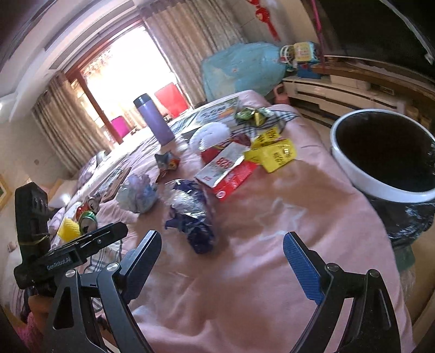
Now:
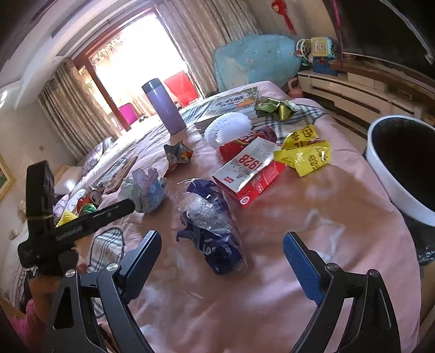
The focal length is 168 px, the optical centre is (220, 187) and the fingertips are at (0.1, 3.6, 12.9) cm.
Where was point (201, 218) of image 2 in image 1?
[183, 207]
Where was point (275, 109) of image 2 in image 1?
[251, 117]
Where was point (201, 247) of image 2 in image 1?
[184, 232]
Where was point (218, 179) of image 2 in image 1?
[198, 179]
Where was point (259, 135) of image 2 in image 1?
[234, 140]
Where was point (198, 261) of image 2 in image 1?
[183, 245]
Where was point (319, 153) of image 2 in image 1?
[283, 150]
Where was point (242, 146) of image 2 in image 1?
[219, 151]
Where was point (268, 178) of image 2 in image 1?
[241, 175]
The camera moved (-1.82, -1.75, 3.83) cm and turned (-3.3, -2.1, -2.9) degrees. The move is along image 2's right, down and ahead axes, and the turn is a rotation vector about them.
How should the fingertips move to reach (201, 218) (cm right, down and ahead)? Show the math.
In image 1: (183, 207)
Lens distortion: small
With the camera's turn undone = (183, 207) rotated by (3.3, 2.1, 2.9) degrees = (189, 195)
Parallax in y = 195 − 218 = -23 px
Pixels from centre = 195 − 187 = 8 px
Depth = (focal length × move down − pixels from centre × move ahead) ÷ parallax = (168 × (-1.75) − 8 × 3.83) ÷ (-23) = (-294 − 30.64) ÷ (-23) = -324.64 ÷ (-23) = 14.1 cm
Right of the camera = (x − centre x) × depth ÷ focal length = (201 − 220) × 14.1 ÷ 168 = -1.6 cm
Down from the camera = (y − centre y) × depth ÷ focal length = (218 − 187) × 14.1 ÷ 168 = 2.6 cm
Offset = (right, down, depth) − fingertips = (-1.6, 2.6, 14.1) − (0.1, 3.6, 12.9) = (-1.7, -1.0, 1.2) cm
Between the fingers? maybe
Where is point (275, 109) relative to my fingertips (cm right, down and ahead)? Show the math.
In image 1: (251, 117)
Lens distortion: too large to triangulate
Depth by eye ≈ 28.2 cm
Right of the camera ≈ 10.3 cm
Down from the camera ≈ -14.7 cm
Offset = (right, down, depth) − fingertips = (10.3, -14.7, 28.2) − (0.1, 3.6, 12.9) = (10.2, -18.3, 15.3) cm
Between the fingers? no
